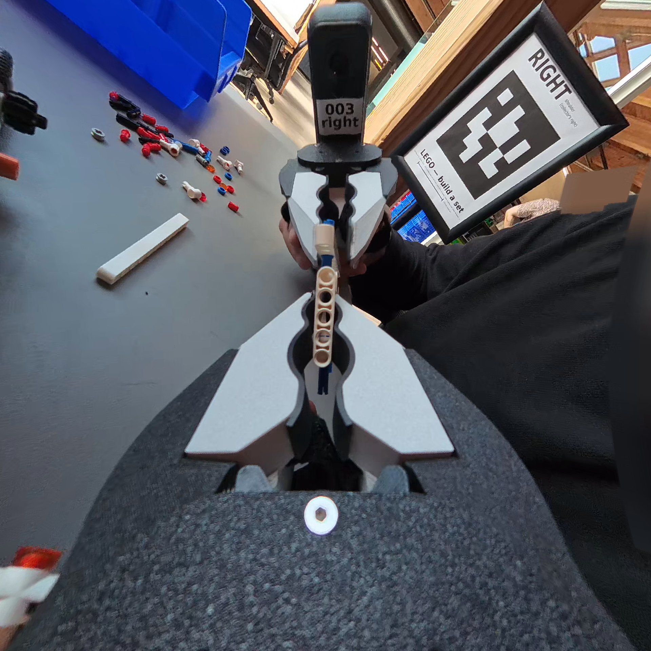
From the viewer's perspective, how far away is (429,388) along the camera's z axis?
0.081 metres

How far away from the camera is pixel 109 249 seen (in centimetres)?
15.9

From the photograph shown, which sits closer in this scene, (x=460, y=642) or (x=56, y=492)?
(x=460, y=642)

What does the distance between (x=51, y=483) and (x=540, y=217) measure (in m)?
0.494

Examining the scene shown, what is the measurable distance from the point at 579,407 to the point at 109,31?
1.769 feet

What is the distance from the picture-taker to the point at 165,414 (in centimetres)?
7.2

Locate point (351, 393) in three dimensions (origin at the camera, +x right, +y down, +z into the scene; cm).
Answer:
(0.7, 2.0, 7.9)

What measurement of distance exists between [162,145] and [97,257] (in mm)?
155

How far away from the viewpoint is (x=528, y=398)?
252 millimetres

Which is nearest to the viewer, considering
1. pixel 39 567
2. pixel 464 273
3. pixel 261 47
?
pixel 39 567

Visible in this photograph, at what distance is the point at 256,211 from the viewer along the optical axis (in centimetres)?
29.7

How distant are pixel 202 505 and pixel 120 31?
41.1cm

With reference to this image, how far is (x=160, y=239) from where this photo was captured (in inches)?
6.99

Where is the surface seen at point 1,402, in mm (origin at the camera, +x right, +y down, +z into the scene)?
(-117, 28, 99)

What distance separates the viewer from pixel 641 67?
1528 mm

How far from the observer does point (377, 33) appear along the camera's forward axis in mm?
4789

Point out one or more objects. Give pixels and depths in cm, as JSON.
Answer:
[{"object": "grey table", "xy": [105, 352], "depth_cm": 12.9}, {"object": "framed marker sign", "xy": [507, 141], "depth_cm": 51.5}, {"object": "beam", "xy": [323, 317], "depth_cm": 11.3}, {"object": "flat white strip", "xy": [142, 248], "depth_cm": 16.5}, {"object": "blue pin", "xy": [322, 382], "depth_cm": 12.0}, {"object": "blue bin", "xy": [158, 45], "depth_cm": 26.5}]

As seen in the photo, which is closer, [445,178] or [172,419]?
[172,419]
